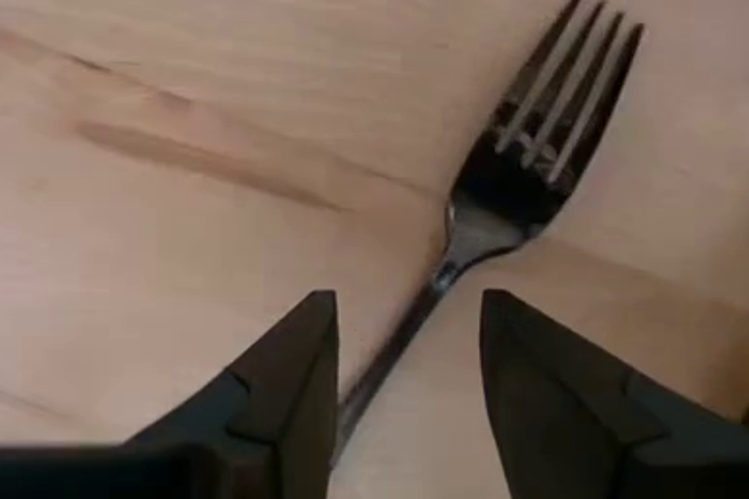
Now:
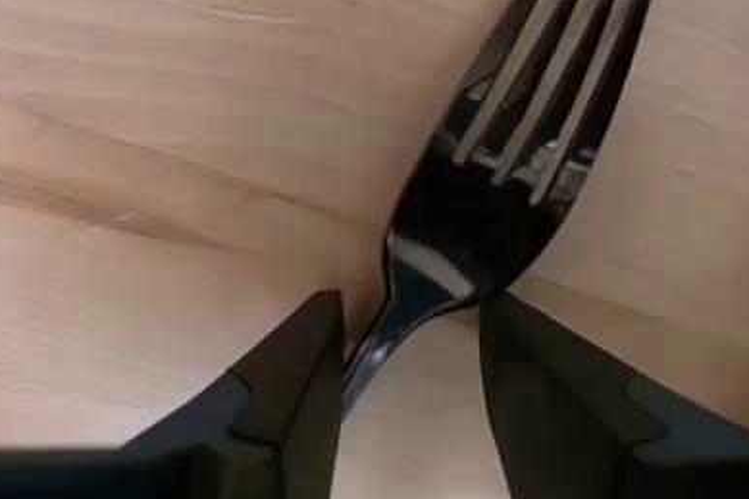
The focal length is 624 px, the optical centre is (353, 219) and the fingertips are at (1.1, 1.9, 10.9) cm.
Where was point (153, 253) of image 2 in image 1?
[294, 211]
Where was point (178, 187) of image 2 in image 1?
[312, 167]
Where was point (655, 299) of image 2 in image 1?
[653, 263]
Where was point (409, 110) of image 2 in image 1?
[469, 118]
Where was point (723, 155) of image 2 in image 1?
[707, 158]
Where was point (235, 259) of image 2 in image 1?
[346, 216]
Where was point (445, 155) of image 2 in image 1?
[493, 148]
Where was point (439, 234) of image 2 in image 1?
[486, 200]
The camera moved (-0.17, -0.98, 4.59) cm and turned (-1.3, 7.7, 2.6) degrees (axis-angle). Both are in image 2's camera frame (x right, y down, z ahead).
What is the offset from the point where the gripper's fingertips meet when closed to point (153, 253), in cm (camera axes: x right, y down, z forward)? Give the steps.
In image 1: (294, 211)
Lens distortion: small
With the camera's turn undone = (294, 211) rotated by (1.3, -7.7, -2.6) degrees = (207, 201)
Parallax in x = 207 − 153 = 54 px
Pixels from centre = 207 − 353 = -146 px
Depth = (focal length × move right − pixels from centre × move ahead) / parallax = (624 × (-0.17) − (-146) × 4.59) / 54 = (-106.08 − (-670.14)) / 54 = 564.06 / 54 = 10.4 cm
Right of the camera = (x − centre x) × depth / focal length = (153 − 353) × 10.4 / 624 = -3.3 cm
Down from the camera = (y − centre y) × depth / focal length = (253 − 219) × 10.4 / 624 = 0.6 cm
Offset = (right, down, depth) − fingertips = (-3.3, 0.6, 10.4) − (1.1, 1.9, 10.9) = (-4.4, -1.3, -0.5) cm
Is that point where the fingertips would close? maybe
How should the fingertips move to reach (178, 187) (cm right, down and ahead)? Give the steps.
In image 1: (312, 167)
Lens distortion: small
With the camera's turn undone = (312, 167) rotated by (1.3, -7.7, -2.6) degrees = (224, 155)
Parallax in x = 224 − 178 = 46 px
Pixels from centre = 224 − 353 = -129 px
Depth = (focal length × move right − pixels from centre × move ahead) / parallax = (624 × (-0.17) − (-129) × 4.59) / 46 = (-106.08 − (-592.11)) / 46 = 486.03 / 46 = 10.6 cm
Right of the camera = (x − centre x) × depth / focal length = (178 − 353) × 10.6 / 624 = -3.0 cm
Down from the camera = (y − centre y) × depth / focal length = (187 − 219) × 10.6 / 624 = -0.5 cm
Offset = (right, down, depth) − fingertips = (-3.0, -0.5, 10.6) − (1.1, 1.9, 10.9) = (-4.1, -2.4, -0.3) cm
Is that point where the fingertips would close? no
